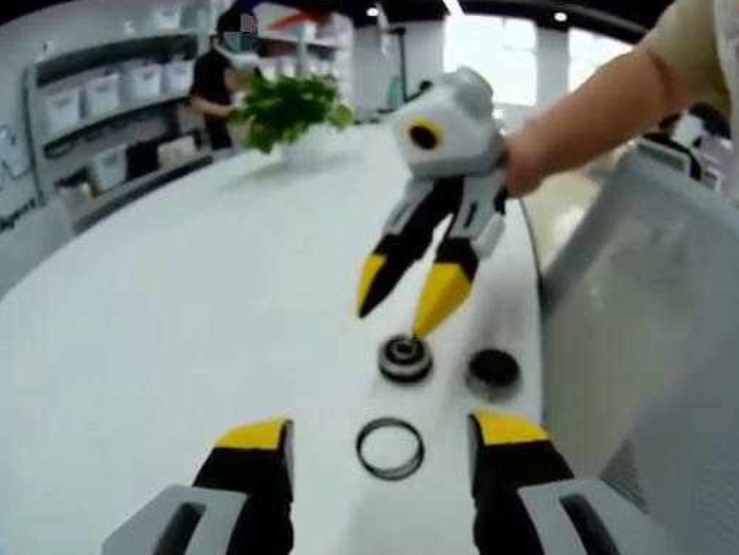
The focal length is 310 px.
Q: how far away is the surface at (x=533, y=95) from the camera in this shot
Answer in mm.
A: 3543
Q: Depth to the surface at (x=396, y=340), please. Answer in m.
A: 0.242
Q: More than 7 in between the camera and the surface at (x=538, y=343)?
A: yes
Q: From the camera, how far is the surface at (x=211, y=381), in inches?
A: 9.3
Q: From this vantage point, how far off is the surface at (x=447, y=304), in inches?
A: 7.3
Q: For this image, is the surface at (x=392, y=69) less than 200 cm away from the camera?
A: no
